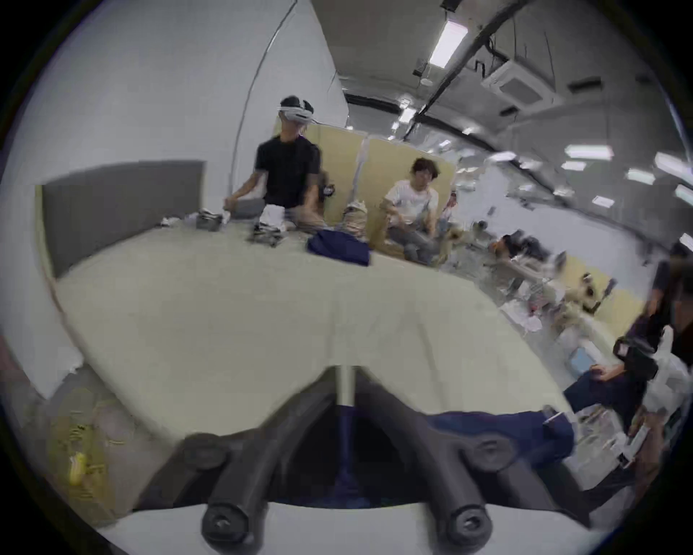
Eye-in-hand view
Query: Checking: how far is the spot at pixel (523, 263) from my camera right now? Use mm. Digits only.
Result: 3367
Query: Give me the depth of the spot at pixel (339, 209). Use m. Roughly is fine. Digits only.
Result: 2.10
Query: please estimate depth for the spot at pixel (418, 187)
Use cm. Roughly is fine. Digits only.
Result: 167
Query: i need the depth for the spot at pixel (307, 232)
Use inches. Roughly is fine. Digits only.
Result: 52
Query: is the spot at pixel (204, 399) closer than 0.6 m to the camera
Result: Yes
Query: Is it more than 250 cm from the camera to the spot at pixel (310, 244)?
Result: No
